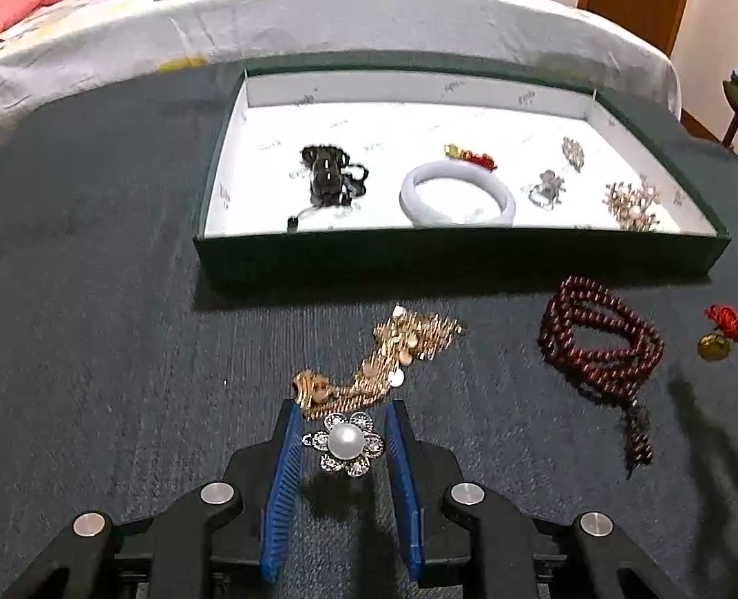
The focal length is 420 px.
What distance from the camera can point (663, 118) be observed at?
0.473m

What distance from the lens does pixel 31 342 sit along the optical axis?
164 millimetres

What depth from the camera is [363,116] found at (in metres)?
0.313

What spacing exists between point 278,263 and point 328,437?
89 millimetres

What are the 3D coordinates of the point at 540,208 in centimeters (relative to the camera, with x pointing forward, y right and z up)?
(25.3, 11.1, 5.9)

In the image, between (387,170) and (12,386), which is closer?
(12,386)

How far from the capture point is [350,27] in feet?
1.567

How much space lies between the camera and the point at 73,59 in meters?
0.424

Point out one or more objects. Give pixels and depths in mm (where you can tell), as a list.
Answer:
- small red charm [472, 158]: 265 mm
- white bangle [458, 196]
- bed [276, 10]: 453 mm
- gold chain necklace [400, 344]

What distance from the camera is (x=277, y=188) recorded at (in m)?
0.245

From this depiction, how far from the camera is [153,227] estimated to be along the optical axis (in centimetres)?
22.0

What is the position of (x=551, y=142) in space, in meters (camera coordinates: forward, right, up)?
(0.316, 0.154, 0.132)

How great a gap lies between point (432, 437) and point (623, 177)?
280 millimetres

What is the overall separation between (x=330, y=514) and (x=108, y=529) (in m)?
0.088

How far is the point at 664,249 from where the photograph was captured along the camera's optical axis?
0.207 m

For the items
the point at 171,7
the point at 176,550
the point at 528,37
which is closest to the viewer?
the point at 176,550

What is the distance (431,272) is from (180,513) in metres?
0.158

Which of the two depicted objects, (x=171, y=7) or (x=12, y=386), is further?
(x=171, y=7)
